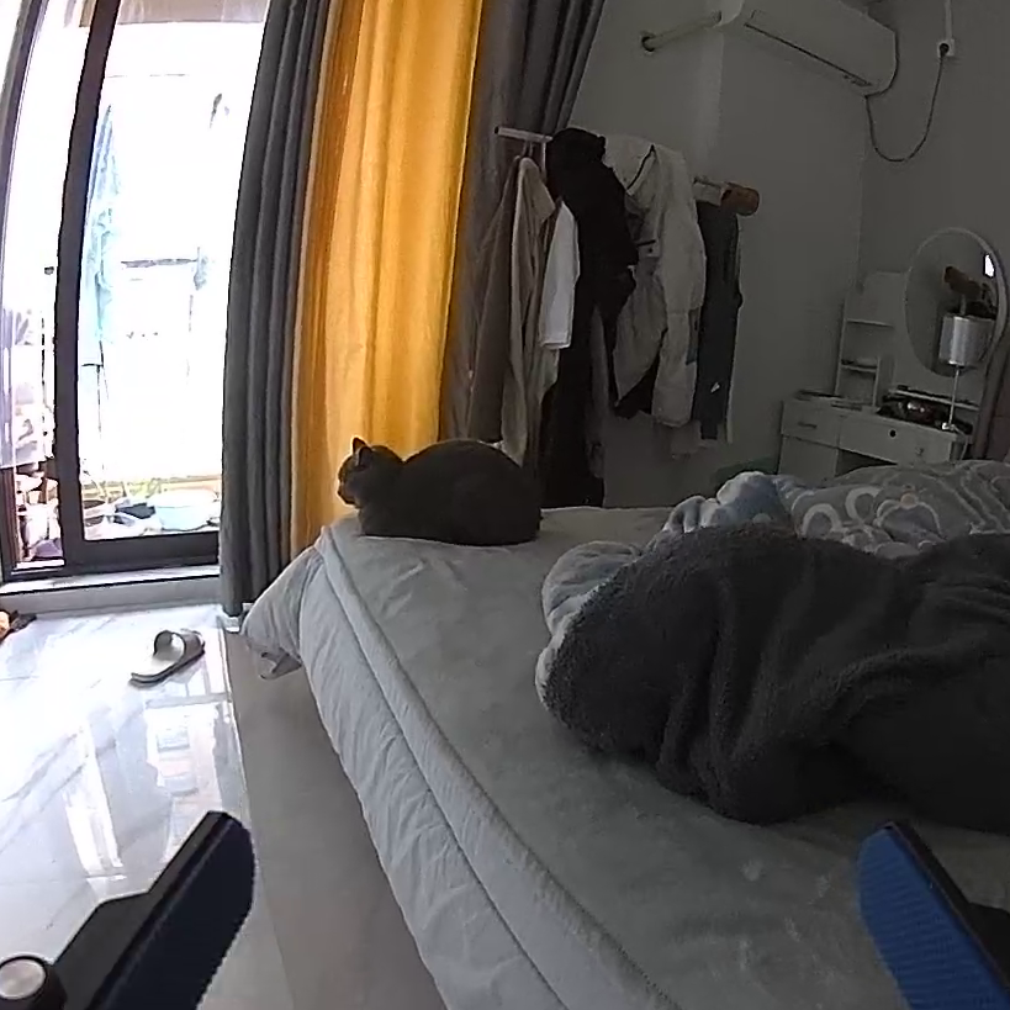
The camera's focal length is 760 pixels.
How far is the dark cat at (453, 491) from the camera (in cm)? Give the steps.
True size ≈ 33.5 cm
Edges: (338, 490), (539, 492)
Size in the image = √((539 − 338)² + (492 − 490)²) = 201 px
Depth = focal length × true size ÷ size in the image = 760 × 33.5 ÷ 201 = 126.7 cm
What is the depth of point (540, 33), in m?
1.771
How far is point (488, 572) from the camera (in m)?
1.039
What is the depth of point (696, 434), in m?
2.311
